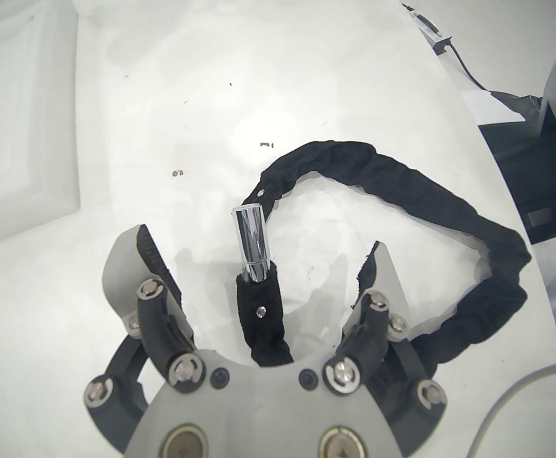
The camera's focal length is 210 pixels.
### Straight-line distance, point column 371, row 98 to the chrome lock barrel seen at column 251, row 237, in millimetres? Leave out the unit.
185

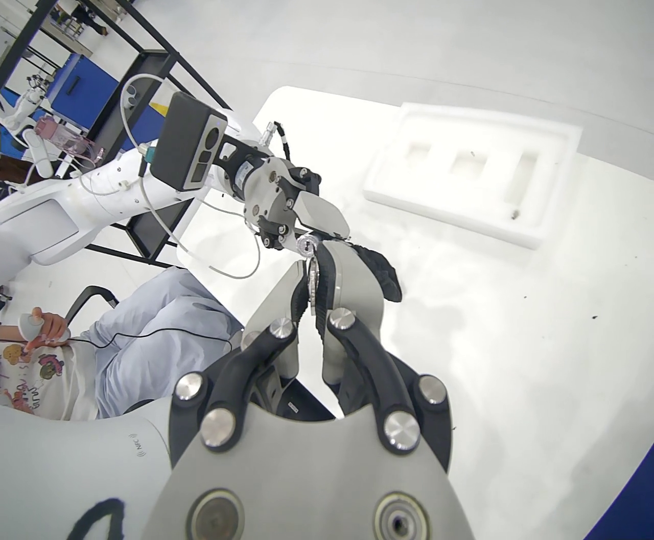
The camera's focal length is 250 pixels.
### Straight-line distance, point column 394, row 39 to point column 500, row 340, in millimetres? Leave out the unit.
1668

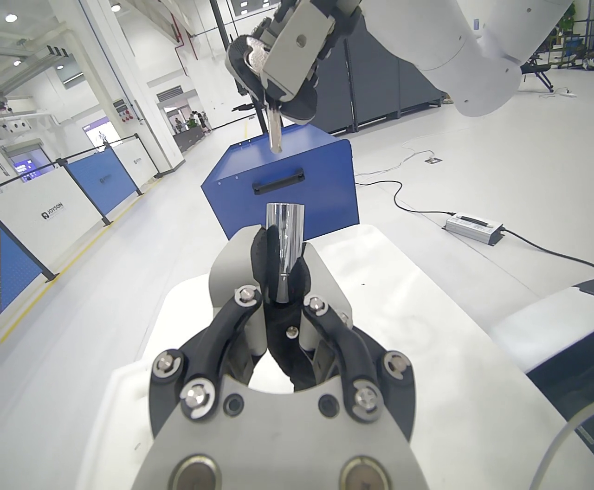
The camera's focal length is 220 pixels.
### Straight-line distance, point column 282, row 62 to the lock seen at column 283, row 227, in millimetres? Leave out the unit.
82

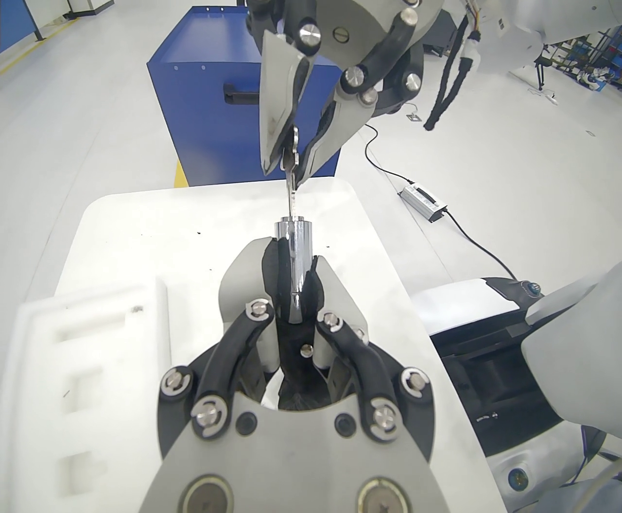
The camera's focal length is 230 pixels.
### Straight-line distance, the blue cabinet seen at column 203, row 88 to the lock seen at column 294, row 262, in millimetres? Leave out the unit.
503

